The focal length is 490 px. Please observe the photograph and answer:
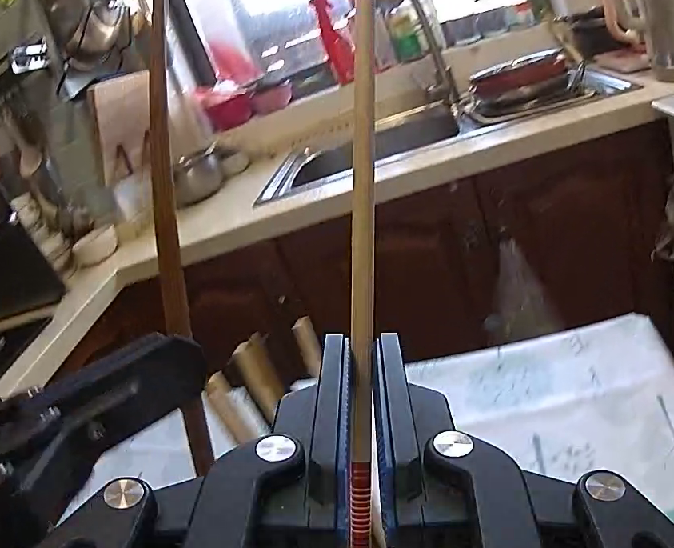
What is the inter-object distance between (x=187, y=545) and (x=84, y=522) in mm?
19

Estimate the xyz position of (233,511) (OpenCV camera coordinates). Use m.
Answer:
(-0.016, 0.036, 0.068)

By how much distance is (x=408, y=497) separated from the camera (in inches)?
3.00

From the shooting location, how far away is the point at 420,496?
0.076 m

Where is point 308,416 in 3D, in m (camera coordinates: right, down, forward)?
(-0.006, 0.029, 0.096)

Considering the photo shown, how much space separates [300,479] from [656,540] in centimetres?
6.0

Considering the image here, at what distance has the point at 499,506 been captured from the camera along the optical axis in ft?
0.221

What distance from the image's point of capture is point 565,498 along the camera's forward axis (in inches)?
2.76

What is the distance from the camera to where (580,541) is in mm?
64

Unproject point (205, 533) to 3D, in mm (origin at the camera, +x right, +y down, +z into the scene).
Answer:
(-19, 38, 63)

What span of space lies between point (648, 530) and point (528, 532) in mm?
20

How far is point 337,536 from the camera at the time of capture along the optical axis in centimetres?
7.2

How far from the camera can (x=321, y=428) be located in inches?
3.61

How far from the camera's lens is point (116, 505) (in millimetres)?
68

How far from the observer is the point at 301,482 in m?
0.080
